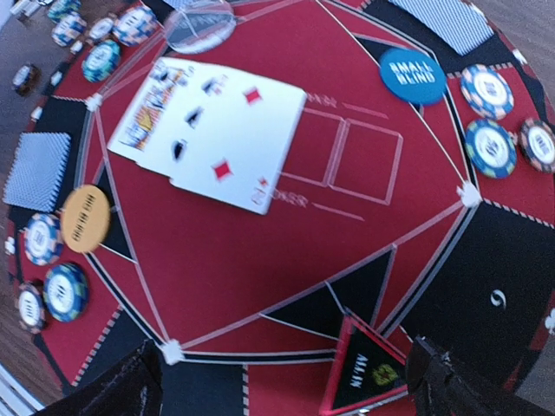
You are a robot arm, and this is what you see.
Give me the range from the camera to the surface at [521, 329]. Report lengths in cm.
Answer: Approximately 13 cm.
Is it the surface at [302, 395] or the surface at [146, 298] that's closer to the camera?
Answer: The surface at [302, 395].
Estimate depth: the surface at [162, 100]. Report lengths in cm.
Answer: Approximately 19 cm.
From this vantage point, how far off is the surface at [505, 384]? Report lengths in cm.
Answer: Approximately 12 cm.
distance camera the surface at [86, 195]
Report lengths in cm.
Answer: Approximately 18 cm.
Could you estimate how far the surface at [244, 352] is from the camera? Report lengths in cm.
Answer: Approximately 15 cm.
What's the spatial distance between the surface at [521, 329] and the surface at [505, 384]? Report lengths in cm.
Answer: Approximately 4 cm.
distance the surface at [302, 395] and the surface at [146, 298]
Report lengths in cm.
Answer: Approximately 11 cm.
